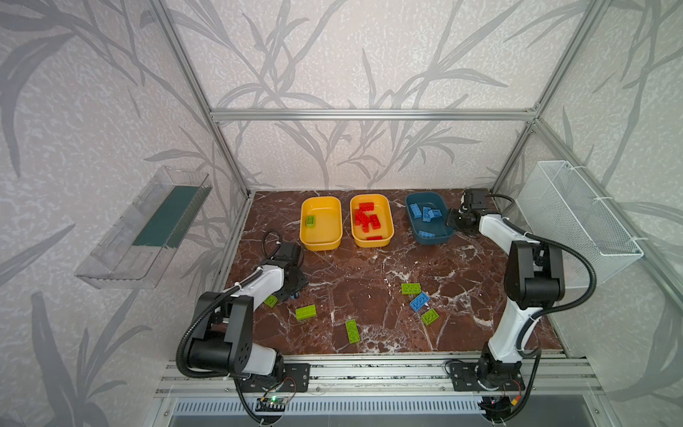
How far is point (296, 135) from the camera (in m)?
1.048
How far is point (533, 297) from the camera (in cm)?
52.5
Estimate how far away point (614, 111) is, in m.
0.697
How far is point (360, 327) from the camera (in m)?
0.843
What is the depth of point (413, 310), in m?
0.871
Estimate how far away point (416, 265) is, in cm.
99.0
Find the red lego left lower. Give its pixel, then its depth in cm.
(368, 206), 114.2 cm
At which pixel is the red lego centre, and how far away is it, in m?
(359, 215), 1.072 m
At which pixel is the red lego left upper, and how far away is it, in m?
(374, 219), 1.110 m
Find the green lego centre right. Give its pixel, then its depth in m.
(407, 288), 0.908 m
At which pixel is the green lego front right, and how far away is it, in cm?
(429, 316), 85.0 cm
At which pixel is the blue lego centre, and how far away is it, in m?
(419, 301), 0.881 m
